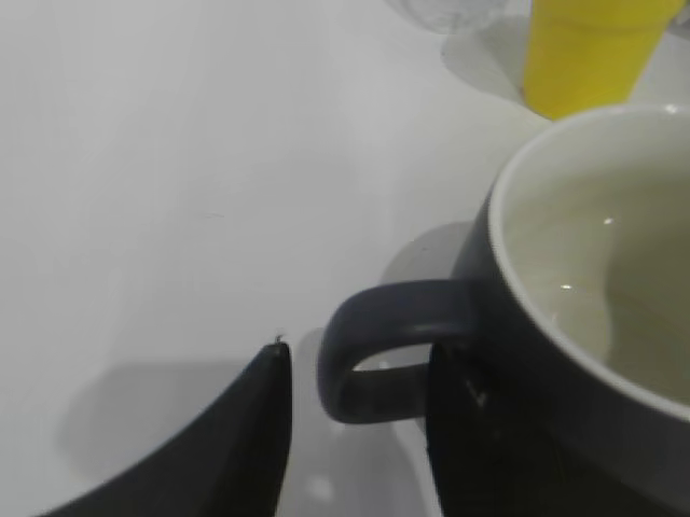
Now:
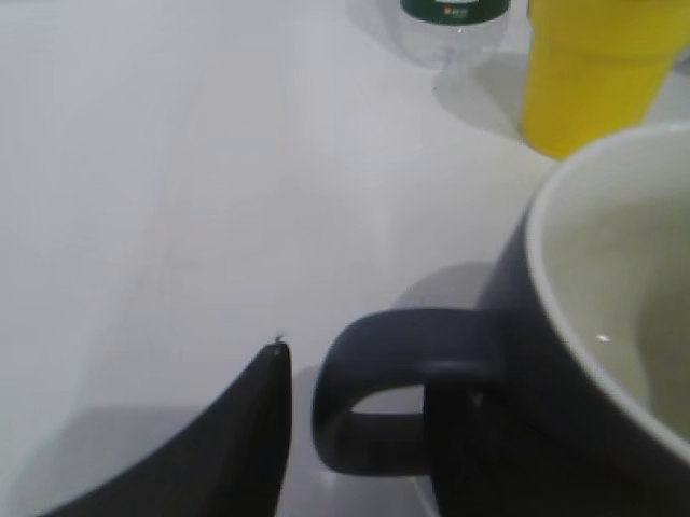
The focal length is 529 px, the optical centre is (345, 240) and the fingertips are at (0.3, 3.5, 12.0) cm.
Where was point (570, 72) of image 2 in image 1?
[565, 42]
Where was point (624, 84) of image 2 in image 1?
[614, 53]
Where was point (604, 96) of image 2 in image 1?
[596, 64]
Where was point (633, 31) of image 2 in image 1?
[620, 6]
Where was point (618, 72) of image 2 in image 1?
[608, 43]
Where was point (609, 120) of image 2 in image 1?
[602, 86]
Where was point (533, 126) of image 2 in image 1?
[532, 91]
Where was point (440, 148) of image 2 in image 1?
[445, 111]
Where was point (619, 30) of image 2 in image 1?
[608, 5]
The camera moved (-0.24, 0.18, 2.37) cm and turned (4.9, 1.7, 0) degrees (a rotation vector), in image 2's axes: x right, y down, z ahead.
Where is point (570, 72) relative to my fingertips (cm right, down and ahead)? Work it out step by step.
Match in image 1: (565, 42)
Lens distortion: small
Corrected for the turn = (565, 42) rotated by (-4.9, -1.7, 0) degrees = (541, 94)
Shift in x = 541 - 570 = -29 px
Pixels from centre = 541 - 345 = 196 px
Depth = (focal length * move right - pixels from centre * move ahead) / shift = (529 * (-0.24) - 196 * 2.37) / (-29) = (-126.96 - 464.52) / (-29) = -591.48 / (-29) = 20.4 cm
Right of the camera = (x - centre x) * depth / focal length = (570 - 345) * 20.4 / 529 = 8.7 cm
Down from the camera = (y - centre y) * depth / focal length = (72 - 240) * 20.4 / 529 = -6.5 cm
Offset = (right, down, depth) - fingertips = (8.7, -6.5, 20.4) - (0.3, 3.5, 12.0) = (8.4, -10.0, 8.4) cm
Would the fingertips close on that exact spot? no
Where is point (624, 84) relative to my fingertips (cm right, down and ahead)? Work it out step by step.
Match in image 1: (614, 53)
Lens distortion: small
Corrected for the turn = (614, 53) rotated by (-4.9, -1.7, 0) degrees = (588, 105)
Shift in x = 588 - 624 = -36 px
Pixels from centre = 588 - 345 = 243 px
Depth = (focal length * move right - pixels from centre * move ahead) / shift = (529 * (-0.24) - 243 * 2.37) / (-36) = (-126.96 - 575.91) / (-36) = -702.87 / (-36) = 19.5 cm
Right of the camera = (x - centre x) * depth / focal length = (624 - 345) * 19.5 / 529 = 10.3 cm
Down from the camera = (y - centre y) * depth / focal length = (84 - 240) * 19.5 / 529 = -5.8 cm
Offset = (right, down, depth) - fingertips = (10.3, -5.8, 19.5) - (0.3, 3.5, 12.0) = (10.0, -9.3, 7.5) cm
Would the fingertips close on that exact spot? no
